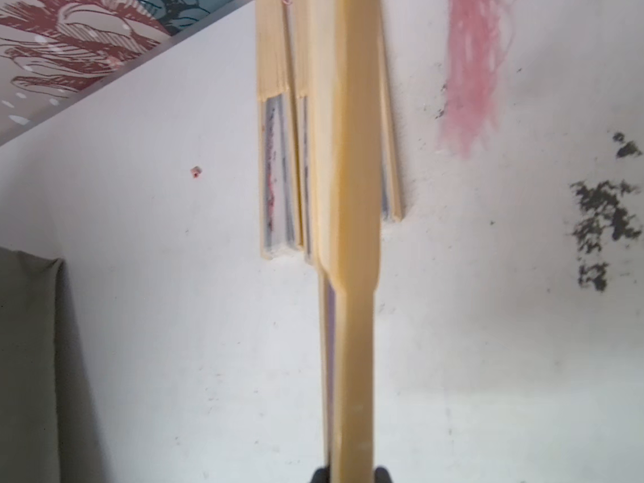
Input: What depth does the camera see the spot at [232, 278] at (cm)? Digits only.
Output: 26.8
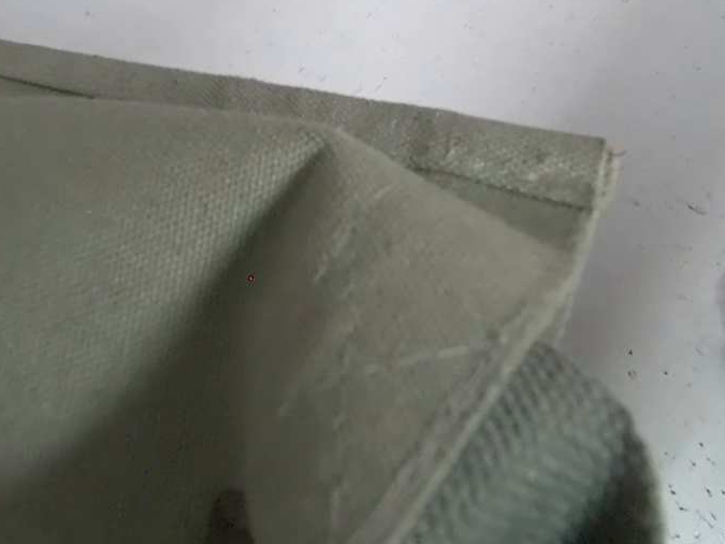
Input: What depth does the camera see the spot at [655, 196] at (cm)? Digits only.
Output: 40.0
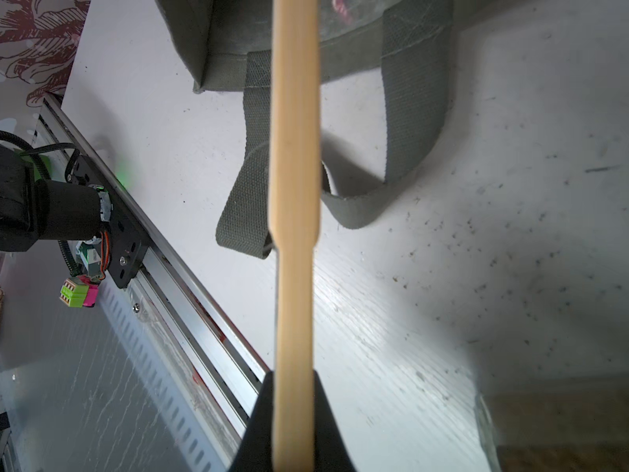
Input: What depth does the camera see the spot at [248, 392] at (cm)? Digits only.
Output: 21.4
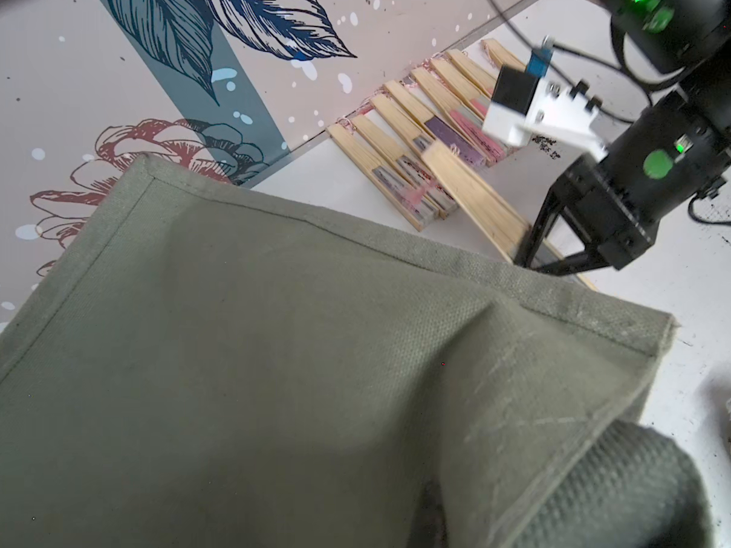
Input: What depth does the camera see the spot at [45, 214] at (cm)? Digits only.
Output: 50.2
